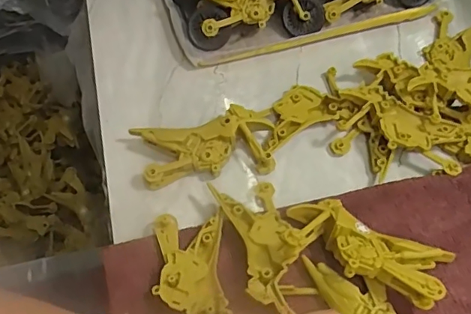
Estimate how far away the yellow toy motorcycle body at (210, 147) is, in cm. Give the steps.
Edges: (132, 135), (269, 116)
Real size: about 10.3 cm
Apparent size = sqrt((269 - 132)^2 + (135 - 116)^2) = 138 px
Focal length: about 500 px
Depth = focal length * real size / apparent size = 500 * 10.3 / 138 = 37.3 cm
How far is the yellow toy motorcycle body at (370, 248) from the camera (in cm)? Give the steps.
Edges: (286, 214), (446, 289)
Real size: about 11.2 cm
Apparent size = sqrt((446 - 286)^2 + (289 - 214)^2) = 177 px
Depth = focal length * real size / apparent size = 500 * 11.2 / 177 = 31.6 cm
